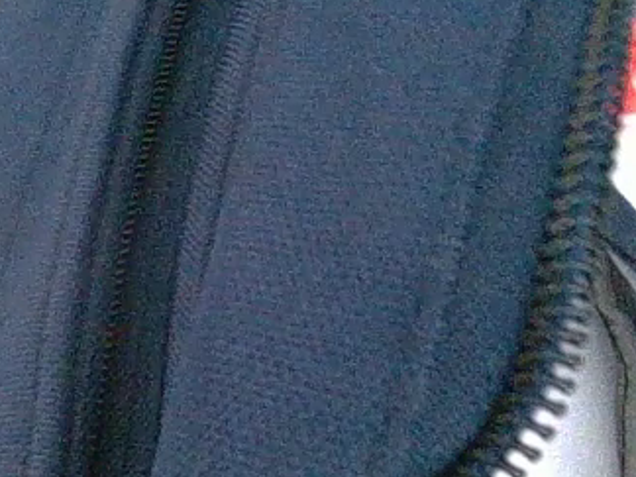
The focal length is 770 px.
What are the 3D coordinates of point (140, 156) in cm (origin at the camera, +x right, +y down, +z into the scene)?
(-2.4, -1.1, 10.3)

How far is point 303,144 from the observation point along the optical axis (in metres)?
0.074

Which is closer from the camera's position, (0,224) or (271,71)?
(271,71)

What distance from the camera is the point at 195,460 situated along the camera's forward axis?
6.3 centimetres

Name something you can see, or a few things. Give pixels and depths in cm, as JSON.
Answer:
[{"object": "bag", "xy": [358, 214], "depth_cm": 7.0}]

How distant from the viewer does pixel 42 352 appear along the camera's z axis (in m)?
0.091

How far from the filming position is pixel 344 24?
0.077 meters

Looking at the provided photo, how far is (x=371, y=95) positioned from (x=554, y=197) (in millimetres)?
18

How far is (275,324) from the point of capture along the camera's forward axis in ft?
0.219

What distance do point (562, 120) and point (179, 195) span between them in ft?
0.158

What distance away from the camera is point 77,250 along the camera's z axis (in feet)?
0.311

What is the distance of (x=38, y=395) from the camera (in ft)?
0.294

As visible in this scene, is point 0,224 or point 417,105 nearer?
point 417,105

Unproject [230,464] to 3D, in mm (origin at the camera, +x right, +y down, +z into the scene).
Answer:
(-7, 18, 62)

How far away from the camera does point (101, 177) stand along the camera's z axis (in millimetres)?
99

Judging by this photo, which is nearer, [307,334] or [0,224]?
[307,334]
